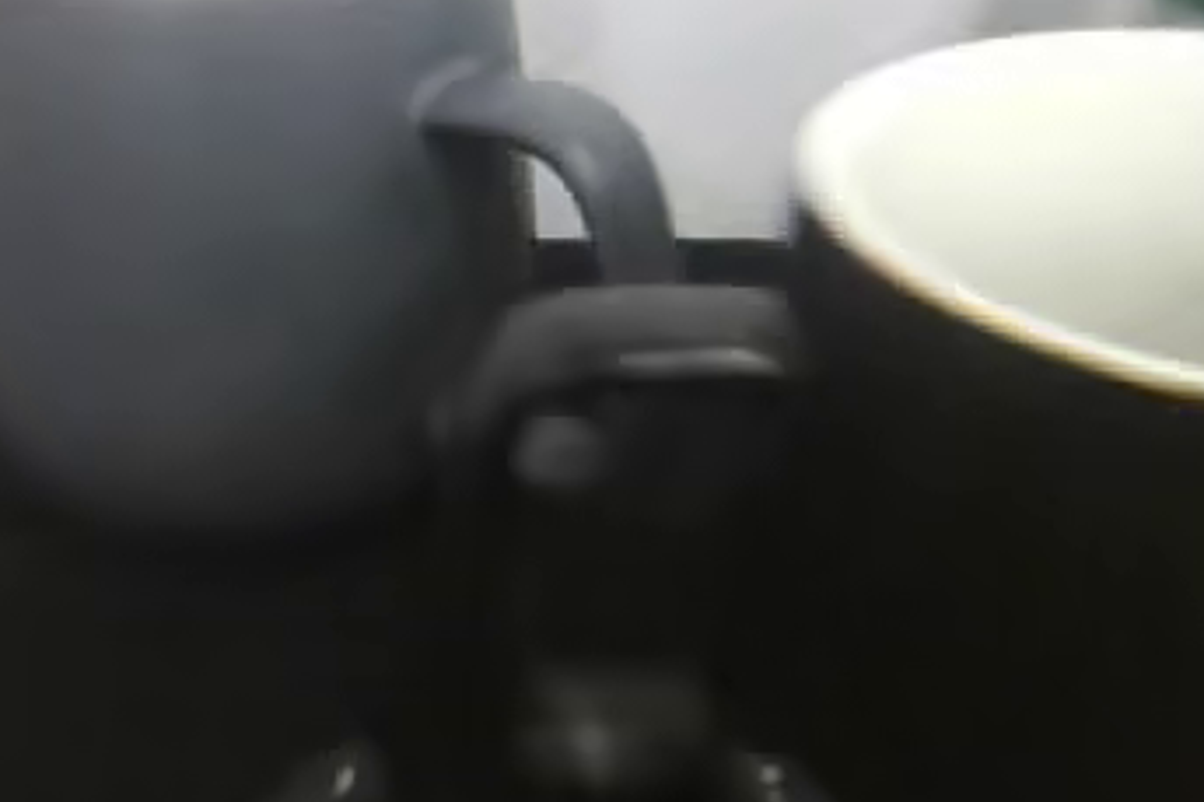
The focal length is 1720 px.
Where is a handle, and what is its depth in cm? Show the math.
Pixel: (558, 124)
Opposite edges: (465, 74), (676, 248)
Size in the image = √((676 − 465)² + (248 − 74)²) = 273 px
Physical size ≈ 3.5 cm
Distance from the camera = focal length × physical size ÷ size in the image = 1720 × 3.5 ÷ 273 = 22.1 cm
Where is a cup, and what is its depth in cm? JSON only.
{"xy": [239, 120], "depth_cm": 21.3}
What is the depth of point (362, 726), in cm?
22.1
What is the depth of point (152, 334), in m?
0.232
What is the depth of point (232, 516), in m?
0.248
